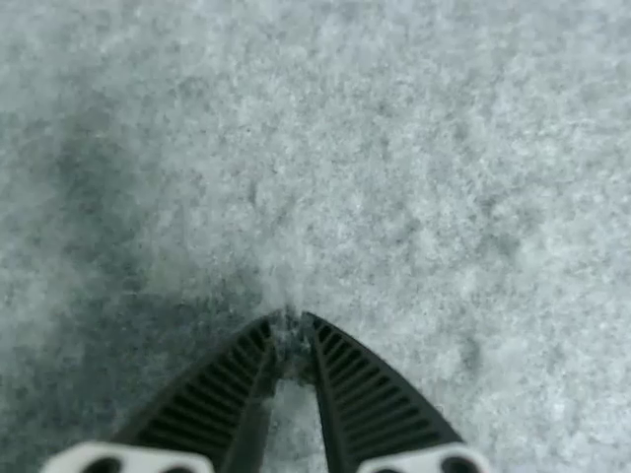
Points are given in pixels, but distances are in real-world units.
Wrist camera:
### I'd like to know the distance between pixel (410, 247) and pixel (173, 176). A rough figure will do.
Somewhere around 8cm.

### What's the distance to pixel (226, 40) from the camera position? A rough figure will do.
Its depth is about 15cm.

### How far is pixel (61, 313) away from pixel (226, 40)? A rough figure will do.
Approximately 11cm.

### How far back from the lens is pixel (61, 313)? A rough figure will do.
The depth is 14cm.

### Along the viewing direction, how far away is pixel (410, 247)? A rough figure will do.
Close to 14cm.

